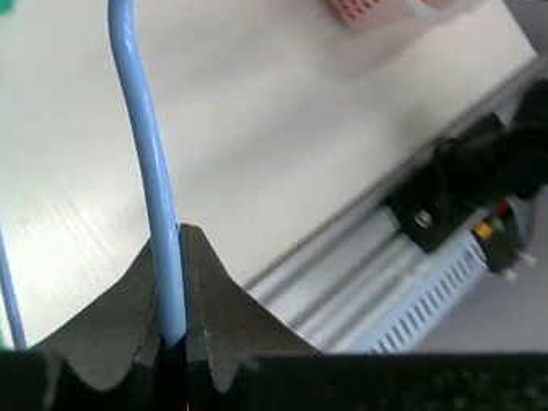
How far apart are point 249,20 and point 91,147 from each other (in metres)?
0.203

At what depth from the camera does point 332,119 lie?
0.600 metres

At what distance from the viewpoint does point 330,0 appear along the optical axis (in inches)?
24.97

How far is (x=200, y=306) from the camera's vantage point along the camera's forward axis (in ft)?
0.309

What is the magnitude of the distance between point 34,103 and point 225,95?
0.538ft

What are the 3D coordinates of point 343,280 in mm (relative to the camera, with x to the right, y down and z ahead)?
(58, 63, 562)

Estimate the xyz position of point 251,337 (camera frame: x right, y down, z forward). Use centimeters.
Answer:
(-0.3, 1.7, 8.4)

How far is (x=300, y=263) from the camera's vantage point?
21.28 inches

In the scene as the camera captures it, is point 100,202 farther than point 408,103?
No

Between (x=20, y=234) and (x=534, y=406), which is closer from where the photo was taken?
(x=534, y=406)

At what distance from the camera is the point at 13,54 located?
44.1 centimetres

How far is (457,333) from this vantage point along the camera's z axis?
0.630m

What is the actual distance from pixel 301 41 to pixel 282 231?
0.618ft

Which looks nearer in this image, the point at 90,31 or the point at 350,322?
the point at 90,31

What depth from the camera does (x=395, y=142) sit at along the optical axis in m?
0.639

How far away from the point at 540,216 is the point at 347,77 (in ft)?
0.928

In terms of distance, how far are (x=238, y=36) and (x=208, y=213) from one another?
168 millimetres

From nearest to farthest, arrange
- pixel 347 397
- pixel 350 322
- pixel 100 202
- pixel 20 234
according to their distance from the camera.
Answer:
1. pixel 347 397
2. pixel 20 234
3. pixel 100 202
4. pixel 350 322

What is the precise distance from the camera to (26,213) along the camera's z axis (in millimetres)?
422

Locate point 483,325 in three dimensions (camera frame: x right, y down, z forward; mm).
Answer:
(198, 114, 652)

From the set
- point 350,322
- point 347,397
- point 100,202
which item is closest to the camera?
point 347,397

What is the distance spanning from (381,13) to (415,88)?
0.384ft

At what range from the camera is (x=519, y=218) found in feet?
2.312
